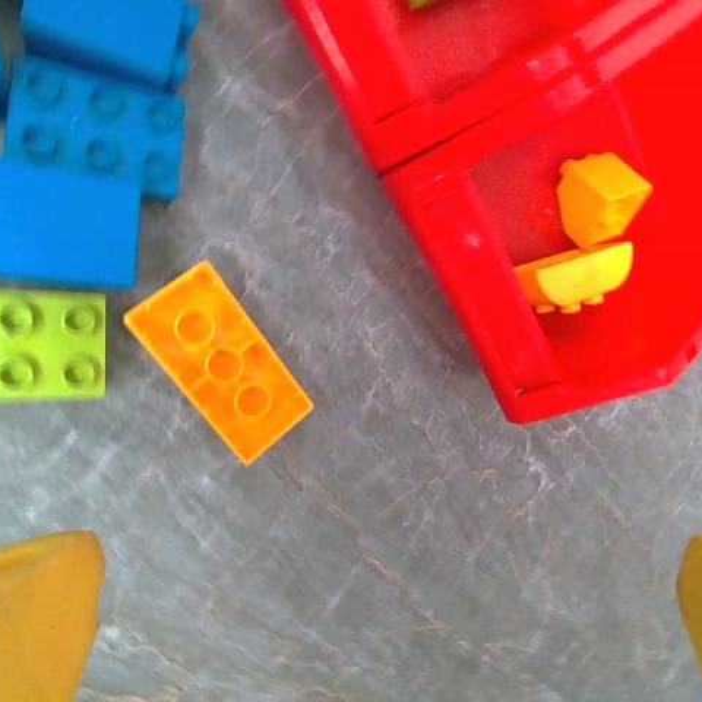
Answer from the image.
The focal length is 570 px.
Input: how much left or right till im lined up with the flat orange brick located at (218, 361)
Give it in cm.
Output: Left 6cm.
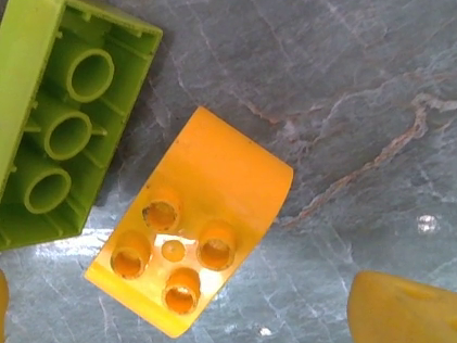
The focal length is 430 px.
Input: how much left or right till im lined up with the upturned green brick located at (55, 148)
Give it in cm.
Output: Left 3cm.
